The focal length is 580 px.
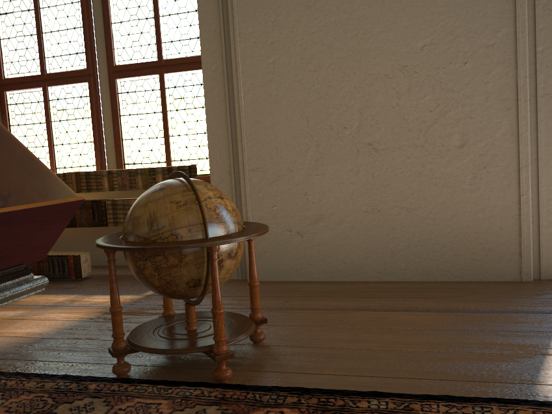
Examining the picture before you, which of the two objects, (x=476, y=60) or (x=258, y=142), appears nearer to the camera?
(x=476, y=60)

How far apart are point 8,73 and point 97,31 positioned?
165 centimetres

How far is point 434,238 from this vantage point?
6.35m

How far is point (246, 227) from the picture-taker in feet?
14.4

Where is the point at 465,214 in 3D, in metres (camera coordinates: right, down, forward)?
(2.05, 0.08, 6.23)

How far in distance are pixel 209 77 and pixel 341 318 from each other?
3.41 meters

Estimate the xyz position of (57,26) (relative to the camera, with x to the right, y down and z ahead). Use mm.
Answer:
(-3209, -2645, 8472)

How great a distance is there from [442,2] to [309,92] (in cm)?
169

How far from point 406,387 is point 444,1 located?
4198mm

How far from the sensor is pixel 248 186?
22.6 feet

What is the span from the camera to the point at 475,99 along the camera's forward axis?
6083 mm

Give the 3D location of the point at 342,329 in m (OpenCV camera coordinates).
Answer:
(0.57, 1.04, 4.91)

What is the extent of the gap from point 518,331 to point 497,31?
314 cm

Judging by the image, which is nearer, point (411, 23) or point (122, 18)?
point (411, 23)

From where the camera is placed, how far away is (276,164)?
6.76 meters

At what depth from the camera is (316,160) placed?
261 inches

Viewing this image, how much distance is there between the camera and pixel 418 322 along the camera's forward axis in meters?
4.95

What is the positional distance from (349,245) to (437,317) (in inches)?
68.8

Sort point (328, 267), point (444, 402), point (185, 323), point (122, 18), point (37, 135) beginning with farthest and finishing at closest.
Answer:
point (37, 135)
point (122, 18)
point (328, 267)
point (185, 323)
point (444, 402)

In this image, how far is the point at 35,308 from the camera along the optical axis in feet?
20.8

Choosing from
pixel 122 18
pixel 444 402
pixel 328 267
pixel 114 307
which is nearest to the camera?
pixel 444 402

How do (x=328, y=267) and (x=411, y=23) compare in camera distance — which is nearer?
(x=411, y=23)

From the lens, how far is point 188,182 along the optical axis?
4.11m
